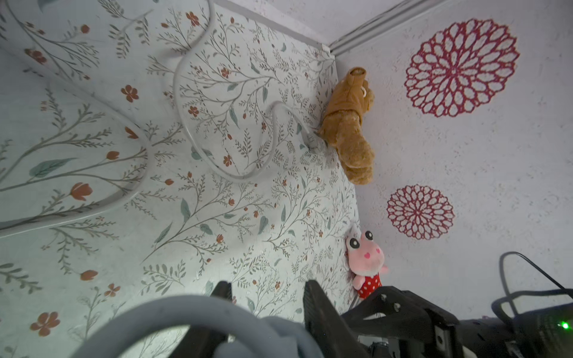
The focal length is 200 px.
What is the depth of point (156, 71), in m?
0.241
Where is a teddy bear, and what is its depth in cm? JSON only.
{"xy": [353, 96], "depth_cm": 50.3}
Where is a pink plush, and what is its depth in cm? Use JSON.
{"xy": [365, 251], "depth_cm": 58.1}
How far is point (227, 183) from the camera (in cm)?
30.1
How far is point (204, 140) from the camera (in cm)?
27.9
